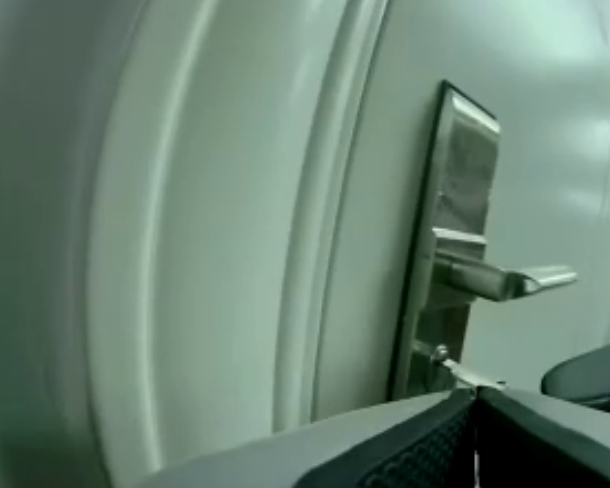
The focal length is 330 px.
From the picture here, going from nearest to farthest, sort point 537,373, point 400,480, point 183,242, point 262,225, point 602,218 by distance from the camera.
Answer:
point 400,480
point 183,242
point 262,225
point 537,373
point 602,218

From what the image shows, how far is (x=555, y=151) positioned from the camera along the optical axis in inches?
11.94

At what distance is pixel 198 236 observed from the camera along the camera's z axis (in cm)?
12.8

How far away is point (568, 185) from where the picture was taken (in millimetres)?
343

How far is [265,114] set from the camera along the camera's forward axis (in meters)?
0.135

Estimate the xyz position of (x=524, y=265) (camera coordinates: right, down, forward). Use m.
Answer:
(0.231, 0.026, 0.307)

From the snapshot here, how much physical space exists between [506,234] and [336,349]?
19.9 centimetres

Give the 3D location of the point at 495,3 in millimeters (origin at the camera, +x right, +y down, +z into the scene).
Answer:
(137, -204, 206)

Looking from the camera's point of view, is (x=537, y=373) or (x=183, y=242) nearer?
(x=183, y=242)

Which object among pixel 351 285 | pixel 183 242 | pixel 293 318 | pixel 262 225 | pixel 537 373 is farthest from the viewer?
pixel 537 373

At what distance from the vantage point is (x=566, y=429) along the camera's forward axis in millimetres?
58

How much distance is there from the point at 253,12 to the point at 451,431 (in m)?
0.153

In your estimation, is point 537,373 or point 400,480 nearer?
point 400,480

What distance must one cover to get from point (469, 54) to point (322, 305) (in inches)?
8.01

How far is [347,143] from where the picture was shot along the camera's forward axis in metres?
0.173

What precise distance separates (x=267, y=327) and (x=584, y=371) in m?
0.168

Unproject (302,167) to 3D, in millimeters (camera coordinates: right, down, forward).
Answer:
(-2, -35, 158)

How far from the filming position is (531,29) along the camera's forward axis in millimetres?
236

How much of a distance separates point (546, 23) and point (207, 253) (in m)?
0.384

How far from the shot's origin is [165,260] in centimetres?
12.0

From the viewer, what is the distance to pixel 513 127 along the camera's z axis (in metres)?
0.249

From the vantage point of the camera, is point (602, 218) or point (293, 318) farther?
point (602, 218)

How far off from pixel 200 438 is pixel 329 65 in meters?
0.173
